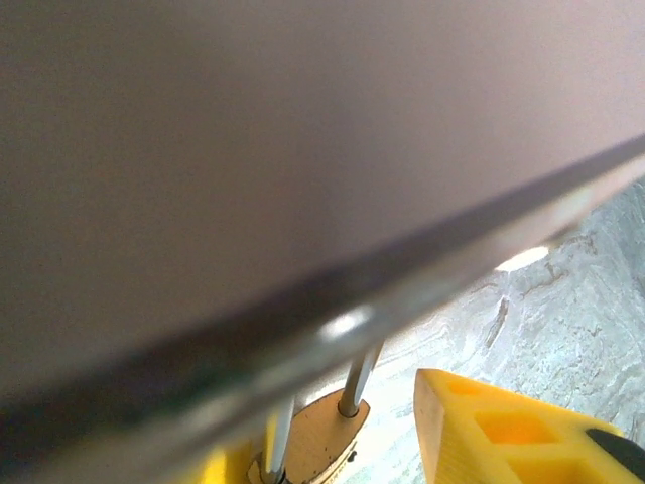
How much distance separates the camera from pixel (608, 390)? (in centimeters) About 21.1 centimeters from the camera.
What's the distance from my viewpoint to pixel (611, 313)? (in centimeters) Depth: 22.5 centimeters.
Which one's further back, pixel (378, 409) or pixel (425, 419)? Farther: pixel (378, 409)
